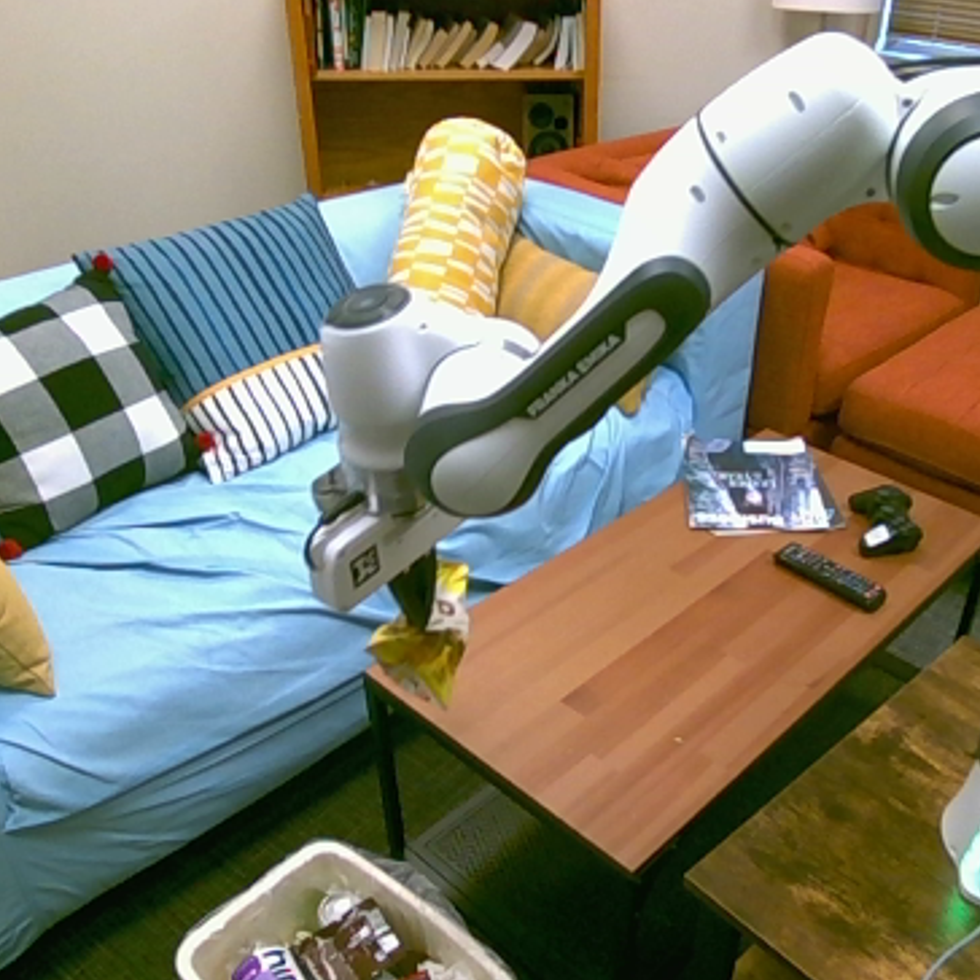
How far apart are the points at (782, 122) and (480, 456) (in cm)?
29.8
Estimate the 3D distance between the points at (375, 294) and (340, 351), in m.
0.06
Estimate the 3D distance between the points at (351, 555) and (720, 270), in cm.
39.2
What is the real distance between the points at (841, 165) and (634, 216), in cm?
13.9
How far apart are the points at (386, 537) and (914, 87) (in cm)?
54.0
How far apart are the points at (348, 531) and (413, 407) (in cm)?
12.3
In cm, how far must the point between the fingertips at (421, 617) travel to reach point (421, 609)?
2.7
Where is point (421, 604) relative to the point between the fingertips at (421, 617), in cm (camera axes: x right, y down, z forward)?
0.4, -1.5, -2.9
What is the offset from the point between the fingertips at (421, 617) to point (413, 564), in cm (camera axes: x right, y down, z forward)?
0.2, -5.4, -6.6
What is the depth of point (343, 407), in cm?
85.0
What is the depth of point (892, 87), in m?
0.67
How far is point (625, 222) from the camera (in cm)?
73.3
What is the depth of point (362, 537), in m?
0.91
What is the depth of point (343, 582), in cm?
91.1
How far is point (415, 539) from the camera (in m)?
0.97
